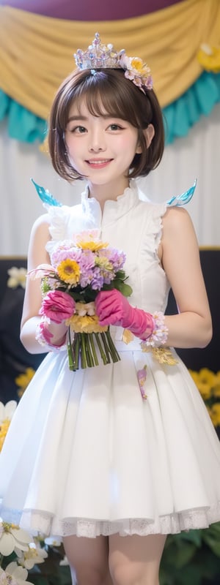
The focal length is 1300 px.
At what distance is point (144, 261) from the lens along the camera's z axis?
9.14ft

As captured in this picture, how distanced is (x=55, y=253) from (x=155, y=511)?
516mm

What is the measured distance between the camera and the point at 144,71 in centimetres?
282

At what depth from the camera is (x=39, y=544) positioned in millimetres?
3430

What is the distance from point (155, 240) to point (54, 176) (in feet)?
8.03

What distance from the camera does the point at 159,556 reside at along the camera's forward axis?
256cm

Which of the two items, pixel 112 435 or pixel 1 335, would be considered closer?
pixel 112 435

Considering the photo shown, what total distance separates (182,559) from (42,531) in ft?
4.80

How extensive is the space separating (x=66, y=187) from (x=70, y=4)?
746mm

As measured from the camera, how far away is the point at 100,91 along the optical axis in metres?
2.72

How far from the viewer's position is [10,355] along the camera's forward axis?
15.8 ft

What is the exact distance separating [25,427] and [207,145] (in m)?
2.55

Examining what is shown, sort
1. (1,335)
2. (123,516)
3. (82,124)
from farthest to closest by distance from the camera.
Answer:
1. (1,335)
2. (82,124)
3. (123,516)

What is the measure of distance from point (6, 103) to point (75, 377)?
2443 mm

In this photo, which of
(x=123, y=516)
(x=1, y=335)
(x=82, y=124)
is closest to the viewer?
(x=123, y=516)

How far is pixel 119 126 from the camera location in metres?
2.78

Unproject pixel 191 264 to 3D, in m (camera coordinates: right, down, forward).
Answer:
(0.17, -0.06, 2.74)

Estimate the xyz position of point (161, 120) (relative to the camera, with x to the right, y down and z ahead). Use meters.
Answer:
(0.12, -0.39, 2.93)

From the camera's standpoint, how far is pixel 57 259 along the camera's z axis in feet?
7.93

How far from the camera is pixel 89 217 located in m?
2.96

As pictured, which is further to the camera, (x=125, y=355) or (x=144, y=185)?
(x=144, y=185)

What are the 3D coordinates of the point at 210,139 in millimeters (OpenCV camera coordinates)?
(395, -602, 5076)
